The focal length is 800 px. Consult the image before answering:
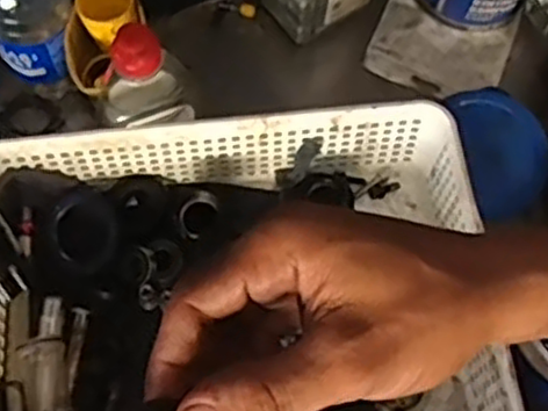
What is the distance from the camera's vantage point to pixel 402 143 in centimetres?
58.9

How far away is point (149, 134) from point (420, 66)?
24.5 centimetres

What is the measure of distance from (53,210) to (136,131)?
92mm

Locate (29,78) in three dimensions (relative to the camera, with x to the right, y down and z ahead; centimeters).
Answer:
(-18.3, -9.5, 59.6)

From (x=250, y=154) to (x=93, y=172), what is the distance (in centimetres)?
11.2

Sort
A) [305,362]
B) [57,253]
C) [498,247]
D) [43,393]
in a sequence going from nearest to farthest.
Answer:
1. [305,362]
2. [498,247]
3. [43,393]
4. [57,253]

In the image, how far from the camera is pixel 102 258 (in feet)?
1.86

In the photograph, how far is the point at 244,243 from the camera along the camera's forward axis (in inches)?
11.46

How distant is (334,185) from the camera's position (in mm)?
590

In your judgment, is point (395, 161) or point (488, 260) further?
point (395, 161)

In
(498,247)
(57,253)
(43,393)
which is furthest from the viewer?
(57,253)

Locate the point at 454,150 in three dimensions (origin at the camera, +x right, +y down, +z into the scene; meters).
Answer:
(0.120, -0.037, 0.534)

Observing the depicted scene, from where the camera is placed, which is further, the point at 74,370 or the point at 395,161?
the point at 395,161

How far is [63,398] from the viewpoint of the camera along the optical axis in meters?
0.52

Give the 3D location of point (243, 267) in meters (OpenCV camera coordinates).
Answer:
(-0.011, 0.022, 0.287)

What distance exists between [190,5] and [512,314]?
44.4 centimetres

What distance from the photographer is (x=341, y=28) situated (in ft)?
2.18

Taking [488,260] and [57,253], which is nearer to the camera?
[488,260]

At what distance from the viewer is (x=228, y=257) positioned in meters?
0.29

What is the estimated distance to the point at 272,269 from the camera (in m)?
0.29

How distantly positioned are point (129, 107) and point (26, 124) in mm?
121

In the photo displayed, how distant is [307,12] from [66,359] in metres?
0.31

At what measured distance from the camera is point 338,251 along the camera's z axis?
0.28 m
